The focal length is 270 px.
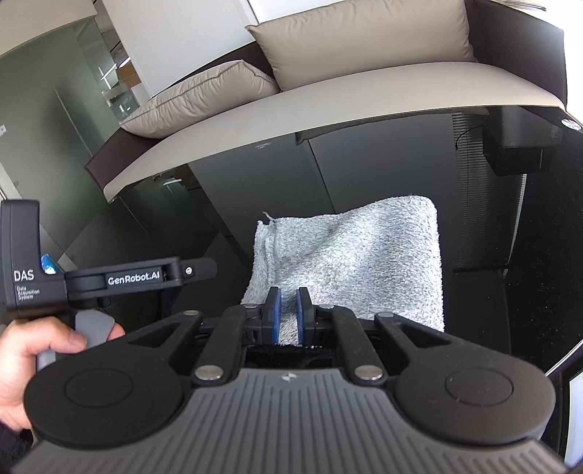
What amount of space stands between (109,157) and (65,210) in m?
1.41

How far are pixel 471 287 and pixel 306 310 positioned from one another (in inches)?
5.23

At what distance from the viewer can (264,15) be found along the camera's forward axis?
115.1 cm

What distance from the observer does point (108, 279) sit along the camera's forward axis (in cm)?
14.3

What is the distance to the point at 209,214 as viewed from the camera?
1.290 feet

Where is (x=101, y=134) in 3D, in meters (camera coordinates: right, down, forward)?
(-2.090, -1.074, 2.341)

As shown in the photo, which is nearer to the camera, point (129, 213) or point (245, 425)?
point (245, 425)

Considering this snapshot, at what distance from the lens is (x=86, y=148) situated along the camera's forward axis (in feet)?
7.24

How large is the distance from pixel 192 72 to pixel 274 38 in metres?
0.67

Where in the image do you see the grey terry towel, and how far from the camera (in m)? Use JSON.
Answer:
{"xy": [350, 263], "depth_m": 0.181}

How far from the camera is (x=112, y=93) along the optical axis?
242.2 cm

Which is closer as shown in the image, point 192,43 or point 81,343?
point 81,343

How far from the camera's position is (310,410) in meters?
0.04

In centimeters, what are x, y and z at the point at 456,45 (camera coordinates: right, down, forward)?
(66.7, -74.5, 73.7)

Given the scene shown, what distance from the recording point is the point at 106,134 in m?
2.39

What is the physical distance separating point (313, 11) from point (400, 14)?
14.58 inches

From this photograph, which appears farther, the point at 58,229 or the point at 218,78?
the point at 58,229

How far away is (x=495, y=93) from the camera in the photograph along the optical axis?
0.46 m
